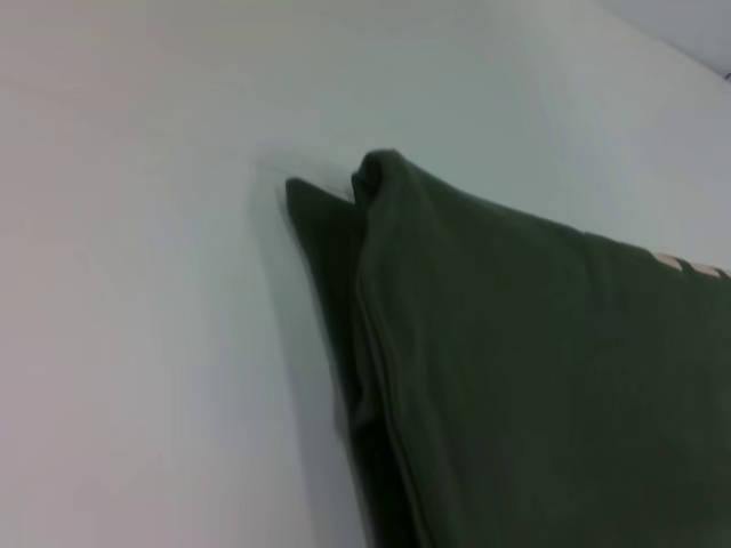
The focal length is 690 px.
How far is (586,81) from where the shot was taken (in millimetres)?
659

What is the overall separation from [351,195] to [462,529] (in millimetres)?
168

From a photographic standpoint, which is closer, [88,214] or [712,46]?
[88,214]

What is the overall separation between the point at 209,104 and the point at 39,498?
0.665 feet

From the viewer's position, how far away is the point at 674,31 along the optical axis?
974 millimetres

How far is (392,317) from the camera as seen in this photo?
0.290 m

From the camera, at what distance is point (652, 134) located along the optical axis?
2.190 ft

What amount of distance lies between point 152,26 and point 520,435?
0.847 feet

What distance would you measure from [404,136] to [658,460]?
217mm

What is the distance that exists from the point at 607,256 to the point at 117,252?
31.0 cm

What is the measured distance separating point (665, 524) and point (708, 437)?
8.5 cm

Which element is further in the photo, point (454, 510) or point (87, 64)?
point (87, 64)

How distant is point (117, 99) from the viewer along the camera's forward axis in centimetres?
29.6

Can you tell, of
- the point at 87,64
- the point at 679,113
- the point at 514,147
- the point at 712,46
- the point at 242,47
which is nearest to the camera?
the point at 87,64

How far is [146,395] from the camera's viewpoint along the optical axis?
21.7cm

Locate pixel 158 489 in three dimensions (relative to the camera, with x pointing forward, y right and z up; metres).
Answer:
(0.200, -0.057, -0.060)

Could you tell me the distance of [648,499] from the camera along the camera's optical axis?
0.311 metres

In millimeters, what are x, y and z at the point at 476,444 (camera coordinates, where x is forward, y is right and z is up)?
(273, 47, -65)

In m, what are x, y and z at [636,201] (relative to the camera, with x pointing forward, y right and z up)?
(0.533, 0.212, 0.058)

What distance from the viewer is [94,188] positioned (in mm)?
259

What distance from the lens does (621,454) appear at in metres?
0.321

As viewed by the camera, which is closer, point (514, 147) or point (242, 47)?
point (242, 47)

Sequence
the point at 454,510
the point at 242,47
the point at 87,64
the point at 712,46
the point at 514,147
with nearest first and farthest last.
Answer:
1. the point at 454,510
2. the point at 87,64
3. the point at 242,47
4. the point at 514,147
5. the point at 712,46
